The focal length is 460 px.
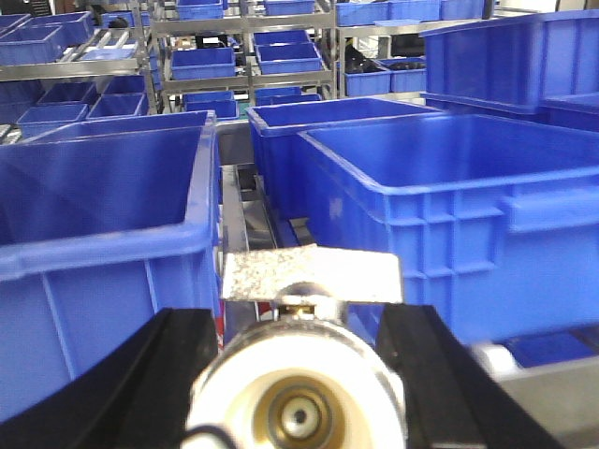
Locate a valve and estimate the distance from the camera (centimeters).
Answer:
[299,411], 10.5 centimeters

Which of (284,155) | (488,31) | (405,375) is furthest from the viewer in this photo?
(488,31)

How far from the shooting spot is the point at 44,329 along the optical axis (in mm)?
314

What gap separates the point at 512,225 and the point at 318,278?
12.78 inches

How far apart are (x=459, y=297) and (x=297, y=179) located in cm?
41.4

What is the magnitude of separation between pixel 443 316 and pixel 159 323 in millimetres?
356

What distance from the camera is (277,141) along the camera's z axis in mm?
762

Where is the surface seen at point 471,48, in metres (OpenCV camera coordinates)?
(0.396, -0.340, 1.013)

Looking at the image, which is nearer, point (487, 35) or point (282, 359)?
point (282, 359)

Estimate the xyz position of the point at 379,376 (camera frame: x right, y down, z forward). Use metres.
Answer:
(0.019, 0.036, 0.097)

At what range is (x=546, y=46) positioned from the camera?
817 mm

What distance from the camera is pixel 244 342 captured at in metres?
0.108

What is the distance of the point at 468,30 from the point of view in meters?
0.996

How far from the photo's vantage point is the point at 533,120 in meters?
0.857

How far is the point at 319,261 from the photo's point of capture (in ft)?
0.360

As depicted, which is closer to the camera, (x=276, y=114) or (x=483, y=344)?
(x=483, y=344)

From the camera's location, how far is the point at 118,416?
7.6 centimetres

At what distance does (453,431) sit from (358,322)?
0.406 metres
